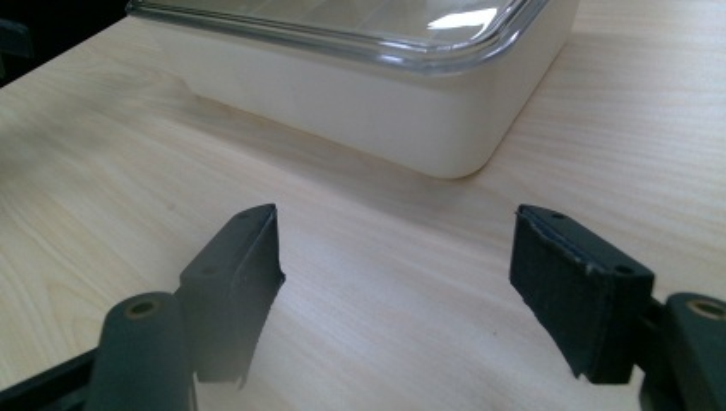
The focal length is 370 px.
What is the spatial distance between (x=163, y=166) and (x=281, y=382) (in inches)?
7.75

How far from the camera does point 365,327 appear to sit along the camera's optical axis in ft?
0.551

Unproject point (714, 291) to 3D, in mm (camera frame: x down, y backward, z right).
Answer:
(35, -148, 141)

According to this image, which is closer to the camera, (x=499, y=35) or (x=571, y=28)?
(x=499, y=35)

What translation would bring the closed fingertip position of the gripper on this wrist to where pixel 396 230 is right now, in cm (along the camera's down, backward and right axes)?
(0.7, -8.6, 0.9)

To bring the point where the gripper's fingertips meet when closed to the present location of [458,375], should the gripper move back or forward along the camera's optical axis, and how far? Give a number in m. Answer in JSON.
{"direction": "forward", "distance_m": 0.035}

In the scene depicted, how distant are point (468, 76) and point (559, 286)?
101 millimetres

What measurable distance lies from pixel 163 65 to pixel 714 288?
470mm

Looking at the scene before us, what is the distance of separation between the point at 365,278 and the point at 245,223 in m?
0.105

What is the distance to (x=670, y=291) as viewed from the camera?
0.151 meters

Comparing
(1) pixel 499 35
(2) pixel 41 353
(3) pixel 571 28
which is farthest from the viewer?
(3) pixel 571 28

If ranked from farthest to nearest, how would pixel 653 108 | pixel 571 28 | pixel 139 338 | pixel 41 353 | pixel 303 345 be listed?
pixel 571 28
pixel 653 108
pixel 41 353
pixel 303 345
pixel 139 338

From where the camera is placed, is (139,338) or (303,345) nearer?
(139,338)

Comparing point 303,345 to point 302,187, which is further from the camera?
point 302,187

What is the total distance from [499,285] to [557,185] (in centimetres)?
6.8

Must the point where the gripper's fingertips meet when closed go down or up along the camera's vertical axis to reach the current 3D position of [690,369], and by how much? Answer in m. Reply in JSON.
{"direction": "down", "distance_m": 0.017}

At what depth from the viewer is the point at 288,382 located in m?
0.159

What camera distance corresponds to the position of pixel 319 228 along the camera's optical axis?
0.210 metres

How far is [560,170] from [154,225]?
248 millimetres

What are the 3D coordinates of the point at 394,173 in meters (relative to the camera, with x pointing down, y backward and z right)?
(-0.019, -0.225, 0.019)

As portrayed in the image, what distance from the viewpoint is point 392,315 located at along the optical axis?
16.9 cm

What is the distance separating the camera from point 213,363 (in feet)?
0.233

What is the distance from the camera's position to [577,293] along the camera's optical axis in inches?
2.88

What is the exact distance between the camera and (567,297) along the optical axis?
0.077m

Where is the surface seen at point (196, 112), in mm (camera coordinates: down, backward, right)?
(-80, -320, -143)

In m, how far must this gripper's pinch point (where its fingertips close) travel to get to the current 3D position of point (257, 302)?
0.047

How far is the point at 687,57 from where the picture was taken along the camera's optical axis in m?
0.239
